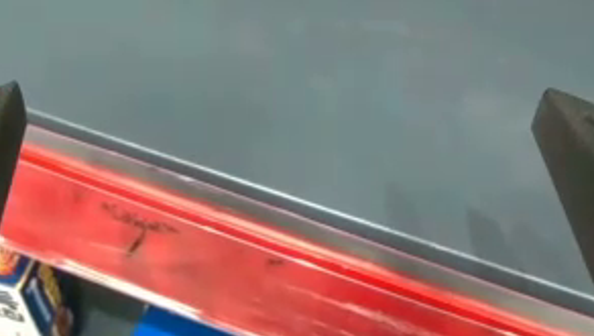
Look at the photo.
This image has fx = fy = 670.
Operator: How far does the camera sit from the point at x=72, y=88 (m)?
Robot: roughly 0.214 m
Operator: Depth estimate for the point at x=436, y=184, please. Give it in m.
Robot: roughly 0.207 m
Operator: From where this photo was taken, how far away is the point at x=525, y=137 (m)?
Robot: roughly 0.221 m
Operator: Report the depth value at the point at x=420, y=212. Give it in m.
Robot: roughly 0.200 m
